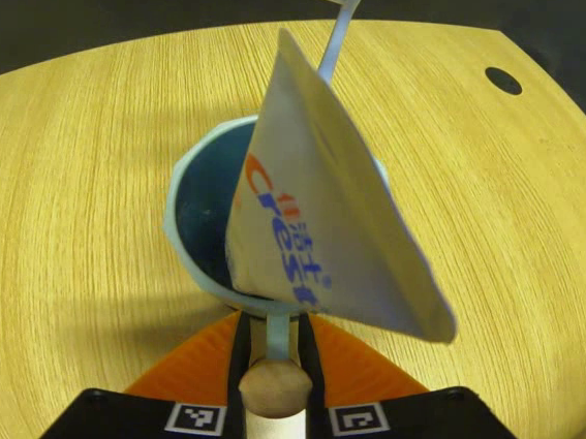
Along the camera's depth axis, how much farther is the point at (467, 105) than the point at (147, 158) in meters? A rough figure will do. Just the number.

0.07

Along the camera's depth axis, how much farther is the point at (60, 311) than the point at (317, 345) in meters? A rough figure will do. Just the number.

0.10

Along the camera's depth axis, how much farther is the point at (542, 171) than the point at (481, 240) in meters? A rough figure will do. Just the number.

0.05

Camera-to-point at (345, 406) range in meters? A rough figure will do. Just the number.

0.08

